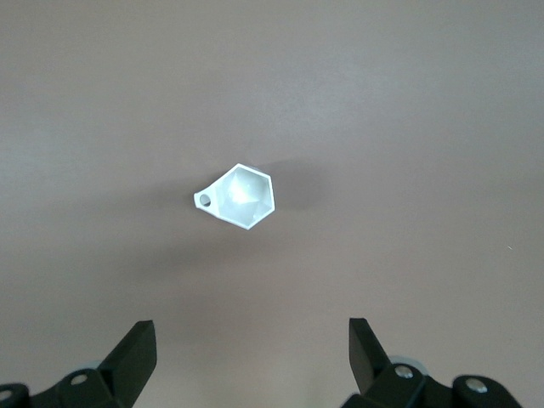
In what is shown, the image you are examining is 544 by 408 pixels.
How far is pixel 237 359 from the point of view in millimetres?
588

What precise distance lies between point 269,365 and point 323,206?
1.009ft

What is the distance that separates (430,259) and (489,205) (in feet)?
0.424

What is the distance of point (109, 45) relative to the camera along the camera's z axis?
1.583 feet

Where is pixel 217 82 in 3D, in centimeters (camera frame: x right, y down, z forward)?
(-8.6, -18.6, 49.5)

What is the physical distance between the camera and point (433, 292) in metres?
0.566

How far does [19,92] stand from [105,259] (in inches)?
11.32

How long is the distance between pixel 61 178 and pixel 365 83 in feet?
1.634

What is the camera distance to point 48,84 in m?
0.493

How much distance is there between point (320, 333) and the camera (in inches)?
22.80

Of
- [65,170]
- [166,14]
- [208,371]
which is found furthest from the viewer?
[208,371]

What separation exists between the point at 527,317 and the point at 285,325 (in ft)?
1.409

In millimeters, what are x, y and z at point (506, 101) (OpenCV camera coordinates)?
(359, -160, 503)

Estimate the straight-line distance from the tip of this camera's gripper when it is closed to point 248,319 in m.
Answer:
0.433

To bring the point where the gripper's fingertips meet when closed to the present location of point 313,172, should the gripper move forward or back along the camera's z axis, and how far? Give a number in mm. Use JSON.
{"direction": "forward", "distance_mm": 360}

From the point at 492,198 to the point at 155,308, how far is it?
59.4 cm

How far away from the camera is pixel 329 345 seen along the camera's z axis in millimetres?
584

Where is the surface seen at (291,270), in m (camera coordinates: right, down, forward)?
(0.030, 0.110, 0.556)

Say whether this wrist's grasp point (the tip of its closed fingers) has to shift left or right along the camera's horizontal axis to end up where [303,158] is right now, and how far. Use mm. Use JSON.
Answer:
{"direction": "right", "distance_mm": 57}

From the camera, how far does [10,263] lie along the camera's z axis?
0.547 metres

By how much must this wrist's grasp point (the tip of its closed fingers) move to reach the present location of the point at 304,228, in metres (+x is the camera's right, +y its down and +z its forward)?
(0.061, -0.022, 0.377)

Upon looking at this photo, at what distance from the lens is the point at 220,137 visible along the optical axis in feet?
1.677

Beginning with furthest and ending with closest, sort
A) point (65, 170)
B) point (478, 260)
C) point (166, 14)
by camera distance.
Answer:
point (478, 260), point (65, 170), point (166, 14)

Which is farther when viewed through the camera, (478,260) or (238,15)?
(478,260)

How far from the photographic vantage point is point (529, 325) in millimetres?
580

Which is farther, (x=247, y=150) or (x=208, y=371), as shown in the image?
(x=208, y=371)

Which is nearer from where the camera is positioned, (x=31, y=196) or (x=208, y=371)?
(x=31, y=196)
